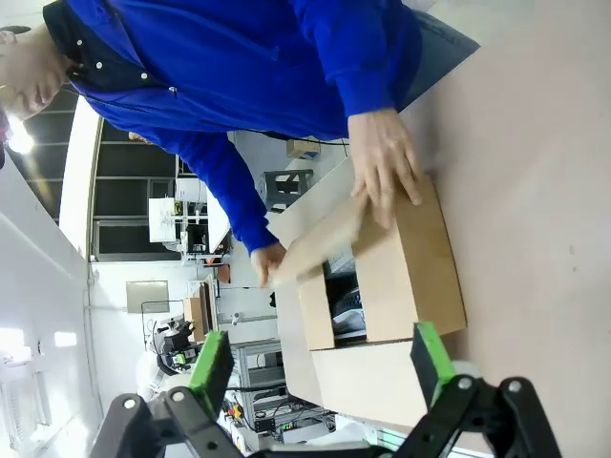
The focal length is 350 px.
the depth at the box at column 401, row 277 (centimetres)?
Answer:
Maybe 45 centimetres.
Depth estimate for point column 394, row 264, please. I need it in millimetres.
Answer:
It's roughly 458 millimetres from the lens.
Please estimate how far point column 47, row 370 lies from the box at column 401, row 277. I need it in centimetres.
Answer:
~385 centimetres
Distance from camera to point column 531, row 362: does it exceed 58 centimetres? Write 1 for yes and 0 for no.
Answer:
0
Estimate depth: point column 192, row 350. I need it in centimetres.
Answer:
Looks like 86 centimetres.
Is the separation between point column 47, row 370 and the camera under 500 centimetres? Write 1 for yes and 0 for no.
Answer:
1
